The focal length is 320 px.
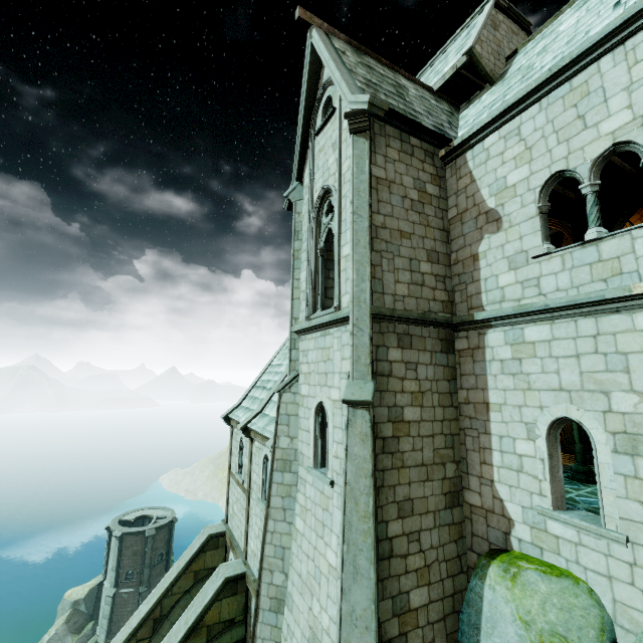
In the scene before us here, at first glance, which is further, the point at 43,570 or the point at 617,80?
the point at 43,570

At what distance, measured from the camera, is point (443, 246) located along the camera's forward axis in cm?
938

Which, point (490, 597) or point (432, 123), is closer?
point (490, 597)

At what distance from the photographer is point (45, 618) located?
52.2 metres

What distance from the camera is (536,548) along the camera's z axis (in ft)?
22.1

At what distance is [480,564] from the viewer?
714 centimetres

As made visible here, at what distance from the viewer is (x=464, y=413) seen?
28.1 feet

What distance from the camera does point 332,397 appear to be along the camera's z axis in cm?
868

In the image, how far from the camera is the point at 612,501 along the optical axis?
5.74 metres

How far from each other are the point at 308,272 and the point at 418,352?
4432 mm

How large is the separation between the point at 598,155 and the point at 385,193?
4.40 m

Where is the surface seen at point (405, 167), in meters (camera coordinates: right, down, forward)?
(2.38, -4.38, 9.13)

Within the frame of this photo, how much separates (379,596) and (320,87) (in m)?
14.4

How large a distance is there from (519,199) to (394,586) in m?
9.25

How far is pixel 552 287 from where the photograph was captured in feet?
22.8

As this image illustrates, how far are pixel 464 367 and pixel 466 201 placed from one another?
467 cm

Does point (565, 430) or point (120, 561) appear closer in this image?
point (565, 430)

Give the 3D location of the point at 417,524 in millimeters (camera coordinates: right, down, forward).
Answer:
(2252, 4776, 7547)

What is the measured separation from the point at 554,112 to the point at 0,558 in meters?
105

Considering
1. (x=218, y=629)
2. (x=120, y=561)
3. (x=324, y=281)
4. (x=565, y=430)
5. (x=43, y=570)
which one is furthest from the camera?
(x=43, y=570)

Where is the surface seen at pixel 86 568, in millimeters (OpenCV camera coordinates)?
(-47749, 50203, 65438)

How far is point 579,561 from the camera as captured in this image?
6.09 m

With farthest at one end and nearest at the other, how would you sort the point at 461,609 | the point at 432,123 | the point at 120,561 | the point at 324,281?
the point at 120,561, the point at 432,123, the point at 324,281, the point at 461,609
